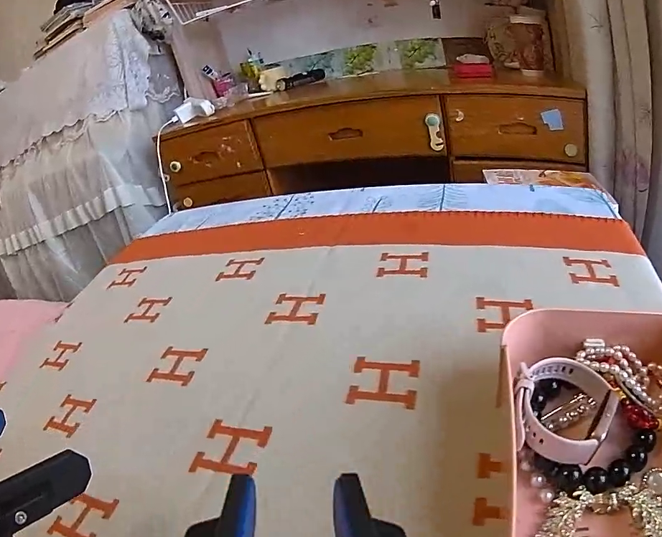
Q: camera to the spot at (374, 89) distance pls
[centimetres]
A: Roughly 104.8 centimetres.
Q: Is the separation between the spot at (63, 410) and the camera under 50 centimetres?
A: Yes.
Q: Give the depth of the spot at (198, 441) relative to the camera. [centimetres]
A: Somewhere near 26.4 centimetres.
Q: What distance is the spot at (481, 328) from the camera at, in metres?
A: About 0.310 metres from the camera.
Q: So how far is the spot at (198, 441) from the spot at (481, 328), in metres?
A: Straight line: 0.217 metres.
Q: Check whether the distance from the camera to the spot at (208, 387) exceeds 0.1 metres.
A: Yes.
